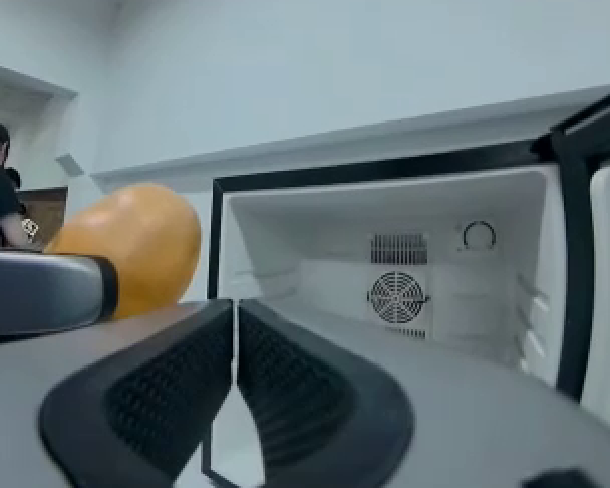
Quick one: depth of the surface at <79, 145>? Use m. Number only.
1.85
Who's closer to the camera, the surface at <376, 201> or the surface at <183, 85>?
surface at <376, 201>
Work out how far the surface at <376, 201> is from the surface at <183, 85>. Use m. Number only.
1.51
Tell me how far into the scene the surface at <191, 143> sits, measured from the camera. Use m. Number only.
1.38
The surface at <175, 5> and the surface at <179, 254>: which of them is farther from the lens?
surface at <175, 5>
